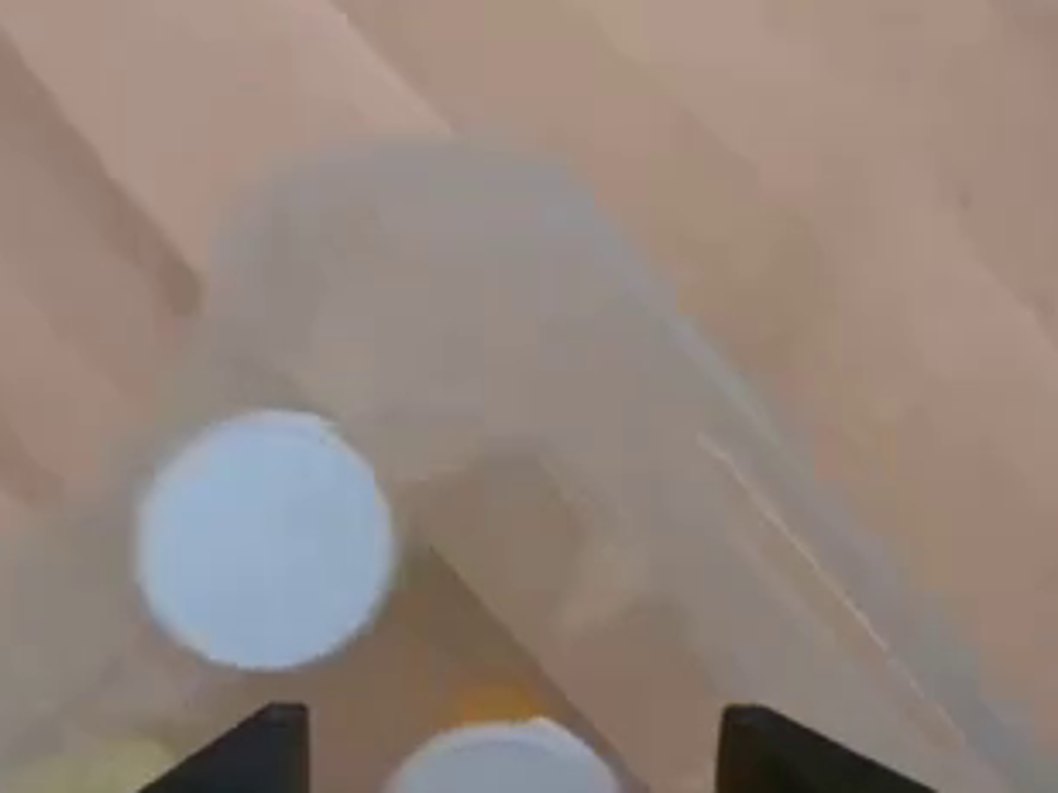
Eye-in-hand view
| the white cap seen at x=266, y=547 width estimate | 1.0 inches |
| the white cap seen at x=266, y=547 distance to camera | 4.4 inches |
